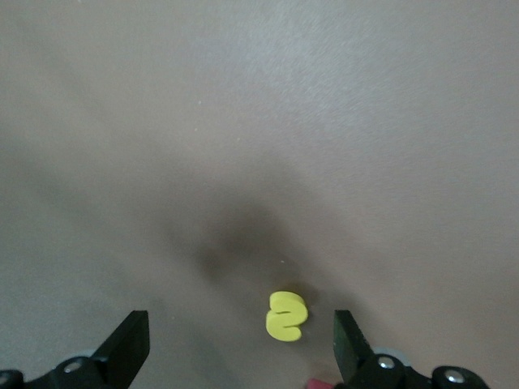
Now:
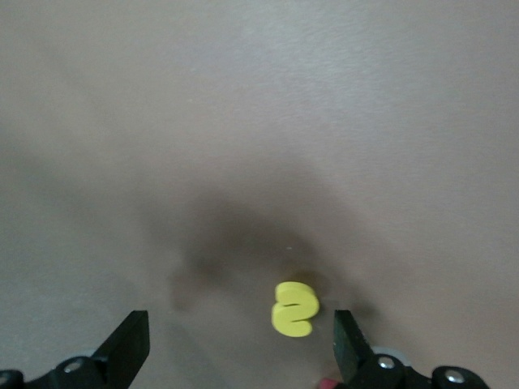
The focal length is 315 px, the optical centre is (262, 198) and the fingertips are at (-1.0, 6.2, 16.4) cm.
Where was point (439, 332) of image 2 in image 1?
[419, 332]
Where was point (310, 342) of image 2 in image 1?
[299, 345]
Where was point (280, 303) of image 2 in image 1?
[273, 311]
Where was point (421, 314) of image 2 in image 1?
[403, 316]
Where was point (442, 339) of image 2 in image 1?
[422, 339]
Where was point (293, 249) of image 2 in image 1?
[285, 261]
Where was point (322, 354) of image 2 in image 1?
[309, 356]
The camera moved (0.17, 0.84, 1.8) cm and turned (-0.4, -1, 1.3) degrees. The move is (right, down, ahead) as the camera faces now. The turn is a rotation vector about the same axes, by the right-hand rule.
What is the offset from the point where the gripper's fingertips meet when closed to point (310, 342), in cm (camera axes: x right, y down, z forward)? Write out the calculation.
Match in image 1: (299, 345)
Lens distortion: small
Corrected for the turn = (299, 345) rotated by (0.4, 1, -1.3) degrees = (308, 342)
Disparity in x = 308 - 310 = -2 px, too small to triangulate
Estimated depth ~ 15.5 cm
Right of the camera = (x - centre x) * depth / focal length = (310 - 262) * 15.5 / 315 = 2.4 cm
Down from the camera = (y - centre y) * depth / focal length = (342 - 198) * 15.5 / 315 = 7.1 cm
From the fingertips = (right, down, depth) - fingertips = (2.4, 7.1, 15.5) - (-1.0, 6.2, 16.4) = (3.4, 0.9, -0.9) cm
Between the fingers? maybe
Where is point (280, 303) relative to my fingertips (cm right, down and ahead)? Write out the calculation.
Match in image 1: (273, 311)
Lens distortion: small
Corrected for the turn = (273, 311) rotated by (0.4, 1, -1.3) degrees = (281, 308)
Disparity in y = 308 - 303 = 5 px, too small to triangulate
Estimated depth ~ 14.4 cm
Right of the camera = (x - centre x) * depth / focal length = (280 - 262) * 14.4 / 315 = 0.8 cm
Down from the camera = (y - centre y) * depth / focal length = (303 - 198) * 14.4 / 315 = 4.8 cm
From the fingertips = (right, down, depth) - fingertips = (0.8, 4.8, 14.4) - (-1.0, 6.2, 16.4) = (1.8, -1.4, -2.0) cm
Between the fingers? maybe
